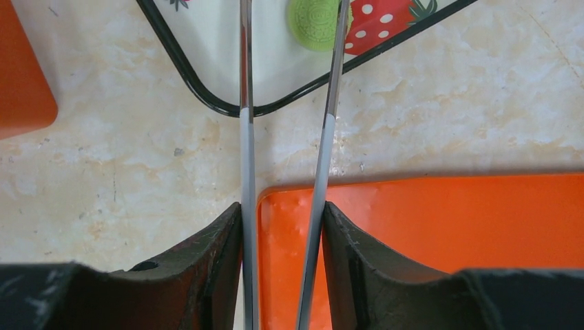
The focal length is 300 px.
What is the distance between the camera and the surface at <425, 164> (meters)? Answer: around 0.240 meters
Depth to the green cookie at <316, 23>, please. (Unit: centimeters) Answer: around 20.2 centimeters
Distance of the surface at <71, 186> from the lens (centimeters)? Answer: around 21.3 centimeters
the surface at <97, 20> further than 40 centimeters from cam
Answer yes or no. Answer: no
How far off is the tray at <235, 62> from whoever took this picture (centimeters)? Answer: around 20.8 centimeters
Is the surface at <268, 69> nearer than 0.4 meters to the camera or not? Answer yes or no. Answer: yes
